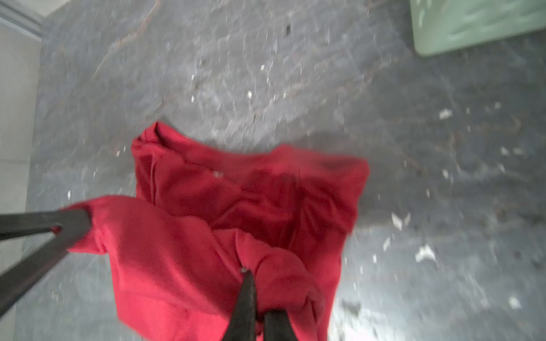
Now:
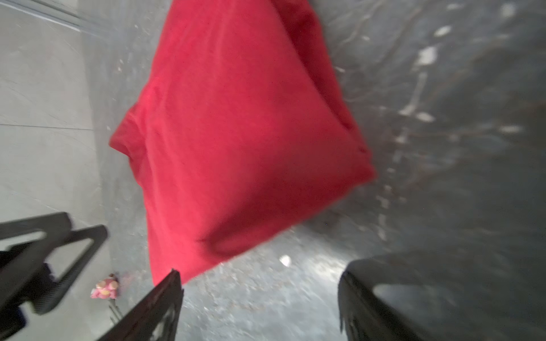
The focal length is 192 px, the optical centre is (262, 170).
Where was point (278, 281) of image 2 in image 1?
out of view
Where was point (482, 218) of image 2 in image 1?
out of view
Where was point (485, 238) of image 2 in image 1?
out of view
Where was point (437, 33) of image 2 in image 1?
out of view
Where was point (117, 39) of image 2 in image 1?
[124, 123]
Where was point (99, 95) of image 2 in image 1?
[62, 147]
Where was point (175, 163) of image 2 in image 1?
out of view
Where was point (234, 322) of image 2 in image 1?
out of view
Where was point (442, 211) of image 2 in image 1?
out of view
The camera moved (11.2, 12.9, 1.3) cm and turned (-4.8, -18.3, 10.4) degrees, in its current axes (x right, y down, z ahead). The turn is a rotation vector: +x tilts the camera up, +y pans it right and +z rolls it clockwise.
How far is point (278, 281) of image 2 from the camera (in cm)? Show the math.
Same point in image 1: out of view, so can't triangulate
Depth ≈ 12.4 cm
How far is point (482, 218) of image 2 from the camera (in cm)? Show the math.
Same point in image 1: out of view, so can't triangulate
Depth ≈ 6.4 cm
